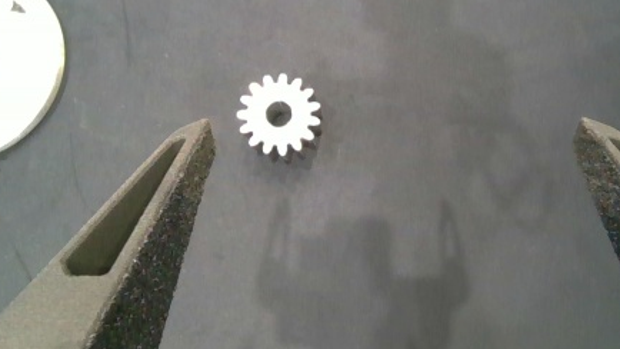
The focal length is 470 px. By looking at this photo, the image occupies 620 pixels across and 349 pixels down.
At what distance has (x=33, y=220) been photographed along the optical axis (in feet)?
1.037

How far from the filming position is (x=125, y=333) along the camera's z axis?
0.082 meters

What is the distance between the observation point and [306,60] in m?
0.313

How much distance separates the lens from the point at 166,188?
0.102 m

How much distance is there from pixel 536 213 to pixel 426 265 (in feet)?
0.263

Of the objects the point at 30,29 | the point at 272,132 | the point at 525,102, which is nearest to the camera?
the point at 272,132

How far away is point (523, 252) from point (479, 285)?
36mm

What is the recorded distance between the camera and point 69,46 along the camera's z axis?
32.6 cm

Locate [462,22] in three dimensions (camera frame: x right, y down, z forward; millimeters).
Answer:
(105, -105, 308)

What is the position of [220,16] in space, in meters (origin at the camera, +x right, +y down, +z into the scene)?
(-0.061, -0.109, 0.320)

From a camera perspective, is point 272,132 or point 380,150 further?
point 380,150

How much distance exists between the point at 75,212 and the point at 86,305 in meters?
0.266

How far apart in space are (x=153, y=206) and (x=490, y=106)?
26.1 cm

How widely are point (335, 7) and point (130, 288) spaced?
0.273 m

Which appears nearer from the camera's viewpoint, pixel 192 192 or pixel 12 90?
pixel 192 192

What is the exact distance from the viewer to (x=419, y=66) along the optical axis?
30.7 cm

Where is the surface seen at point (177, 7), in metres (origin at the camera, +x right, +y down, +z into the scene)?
(-0.090, -0.115, 0.323)

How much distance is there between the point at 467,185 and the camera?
0.298m

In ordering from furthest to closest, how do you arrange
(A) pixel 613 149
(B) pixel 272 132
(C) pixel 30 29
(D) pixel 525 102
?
1. (C) pixel 30 29
2. (D) pixel 525 102
3. (B) pixel 272 132
4. (A) pixel 613 149

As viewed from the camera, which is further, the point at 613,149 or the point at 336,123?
the point at 336,123

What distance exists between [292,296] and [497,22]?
231 mm

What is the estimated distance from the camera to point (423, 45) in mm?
309

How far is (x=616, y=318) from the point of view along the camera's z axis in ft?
0.932
